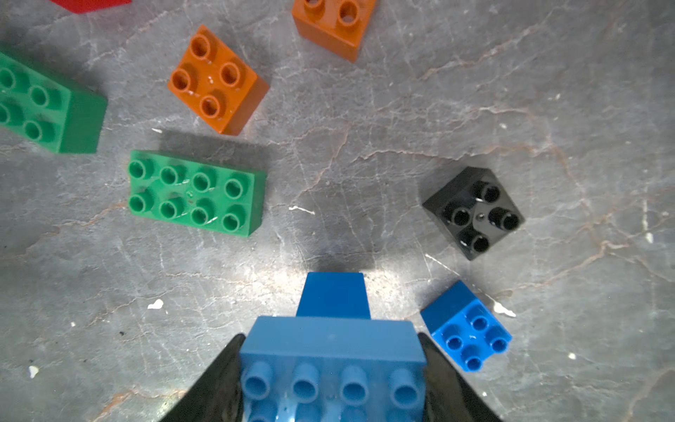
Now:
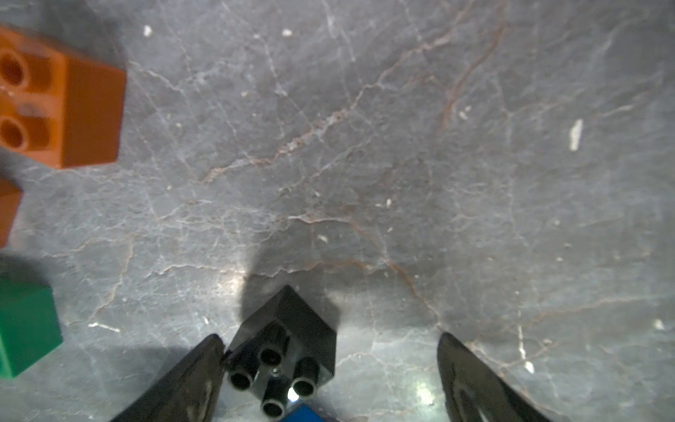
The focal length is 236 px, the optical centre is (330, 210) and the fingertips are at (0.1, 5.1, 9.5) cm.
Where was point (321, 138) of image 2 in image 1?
[516, 46]
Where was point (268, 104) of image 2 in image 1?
[482, 19]
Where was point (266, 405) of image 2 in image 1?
[476, 240]
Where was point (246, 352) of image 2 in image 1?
[462, 200]
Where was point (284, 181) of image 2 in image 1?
[482, 79]
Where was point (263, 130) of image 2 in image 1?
[474, 39]
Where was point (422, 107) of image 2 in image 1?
[593, 24]
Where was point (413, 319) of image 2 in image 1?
[563, 195]
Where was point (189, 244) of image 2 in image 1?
[395, 132]
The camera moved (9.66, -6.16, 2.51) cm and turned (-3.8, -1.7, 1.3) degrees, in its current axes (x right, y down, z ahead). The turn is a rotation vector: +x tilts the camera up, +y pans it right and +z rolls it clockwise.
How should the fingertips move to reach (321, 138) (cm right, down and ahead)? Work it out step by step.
In image 1: (516, 46)
Lens distortion: small
Corrected for the turn = (516, 46) rotated by (3.8, 1.7, -1.3) degrees = (534, 12)
Parallax in x = 534 - 321 = 213 px
Pixels from centre = 534 - 330 = 204 px
Depth = (focal length * move right - pixels from centre * move ahead) / parallax = (236 * 9.66 - 204 * 2.51) / 213 = (2279.76 - 512.04) / 213 = 1767.72 / 213 = 8.3 cm
Right of the camera ~ -0.3 cm
Down from the camera ~ -2.3 cm
From the fingertips = (right, down, depth) - fingertips = (-0.3, -2.3, 8.3) - (0.1, 5.1, 9.5) = (-0.4, -7.4, -1.2) cm
Between the fingers? no
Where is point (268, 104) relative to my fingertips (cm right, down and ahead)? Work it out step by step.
In image 1: (482, 19)
Lens distortion: small
Corrected for the turn = (482, 19) rotated by (3.8, 1.7, -1.3) degrees = (497, -17)
Parallax in x = 497 - 268 = 229 px
Pixels from centre = 497 - 330 = 167 px
Depth = (focal length * move right - pixels from centre * move ahead) / parallax = (236 * 9.66 - 167 * 2.51) / 229 = (2279.76 - 419.17) / 229 = 1860.59 / 229 = 8.1 cm
Right of the camera ~ -2.1 cm
Down from the camera ~ -3.4 cm
From the fingertips = (right, down, depth) - fingertips = (-2.1, -3.4, 8.1) - (0.1, 5.1, 9.5) = (-2.2, -8.5, -1.4) cm
Between the fingers? no
